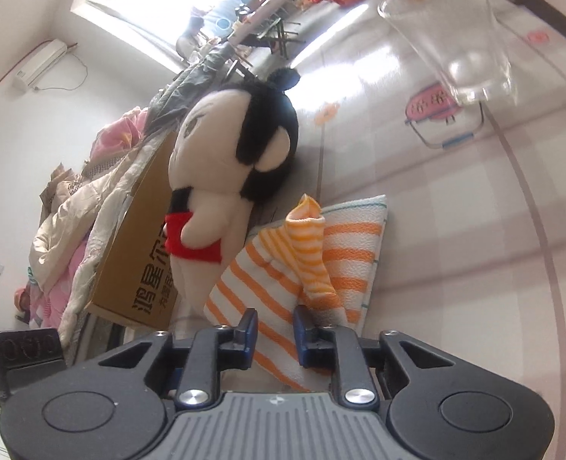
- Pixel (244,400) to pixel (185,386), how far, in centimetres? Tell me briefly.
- Pixel (244,400) and pixel (185,386) sit about 1.5 centimetres from each other.
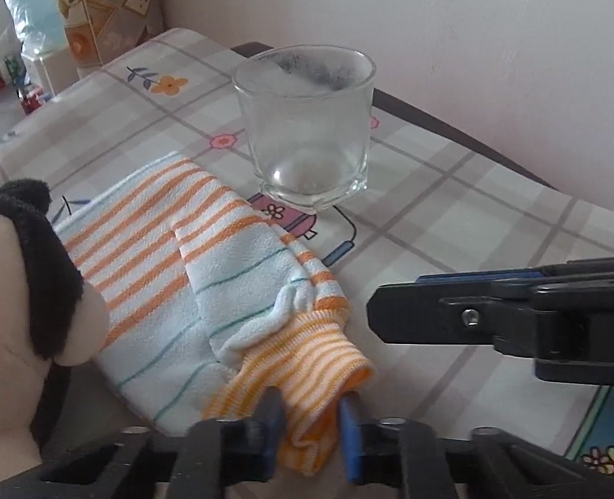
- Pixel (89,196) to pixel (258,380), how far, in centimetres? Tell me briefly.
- Pixel (89,196) and pixel (258,380) sit about 20.0 centimetres from each other.
